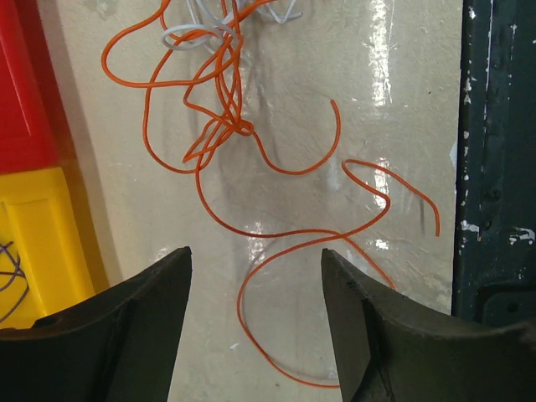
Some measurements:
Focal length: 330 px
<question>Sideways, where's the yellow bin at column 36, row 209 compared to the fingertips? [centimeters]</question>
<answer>left by 11.6 cm</answer>
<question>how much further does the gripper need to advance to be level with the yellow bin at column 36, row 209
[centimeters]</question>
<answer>3.1 cm</answer>
